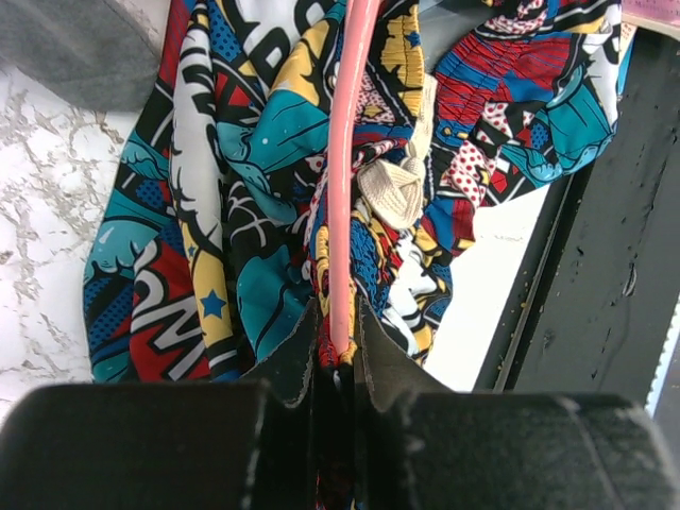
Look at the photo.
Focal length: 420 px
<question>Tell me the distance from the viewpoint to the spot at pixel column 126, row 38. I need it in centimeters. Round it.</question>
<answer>21 centimeters</answer>
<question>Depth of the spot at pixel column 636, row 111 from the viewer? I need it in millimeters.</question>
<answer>335 millimeters</answer>
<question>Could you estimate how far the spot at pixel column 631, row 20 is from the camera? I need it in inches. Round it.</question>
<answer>12 inches</answer>
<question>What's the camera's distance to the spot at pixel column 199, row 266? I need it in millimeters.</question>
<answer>182 millimeters</answer>
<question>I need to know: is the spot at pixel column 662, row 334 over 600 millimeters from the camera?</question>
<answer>no</answer>
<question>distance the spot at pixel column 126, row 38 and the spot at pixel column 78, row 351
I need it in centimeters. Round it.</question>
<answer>17 centimeters</answer>
